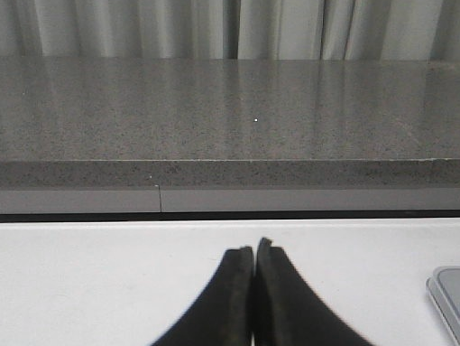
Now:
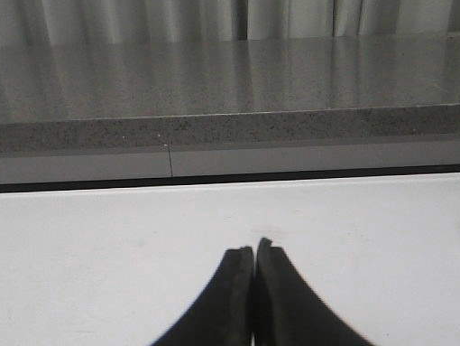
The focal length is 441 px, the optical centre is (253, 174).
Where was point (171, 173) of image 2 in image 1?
[160, 209]
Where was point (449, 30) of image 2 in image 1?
[431, 58]
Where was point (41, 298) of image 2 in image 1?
[38, 343]
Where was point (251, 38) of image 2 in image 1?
[241, 57]
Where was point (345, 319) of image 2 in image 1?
out of view
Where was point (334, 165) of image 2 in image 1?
[313, 208]
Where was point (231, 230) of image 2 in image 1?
hidden
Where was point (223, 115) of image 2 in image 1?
[211, 160]
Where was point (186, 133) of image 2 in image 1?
[176, 175]
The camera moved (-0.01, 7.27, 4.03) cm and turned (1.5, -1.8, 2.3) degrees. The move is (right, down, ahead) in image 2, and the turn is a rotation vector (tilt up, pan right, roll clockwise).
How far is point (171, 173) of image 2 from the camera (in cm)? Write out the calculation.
Same point in image 1: (160, 209)
Lens distortion: small
Without the rotation = (160, 209) rotated by (-1.5, 1.8, -2.3) degrees = (176, 224)
Parallax in y = 224 − 173 = 51 px
Pixels from centre = 224 − 174 = 50 px
Depth = (focal length × move down − pixels from centre × move ahead) / parallax = (441 × 7.27 − 50 × 4.03) / 51 = (3206.07 − 201.5) / 51 = 3004.57 / 51 = 58.9 cm
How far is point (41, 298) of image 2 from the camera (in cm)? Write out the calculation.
Same point in image 1: (38, 343)
Lens distortion: small
Without the rotation = (38, 343) rotated by (-1.5, 1.8, -2.3) degrees = (60, 362)
Parallax in y = 362 − 298 = 64 px
Pixels from centre = 362 − 174 = 188 px
Depth = (focal length × move down − pixels from centre × move ahead) / parallax = (441 × 7.27 − 188 × 4.03) / 64 = (3206.07 − 757.64) / 64 = 2448.43 / 64 = 38.3 cm
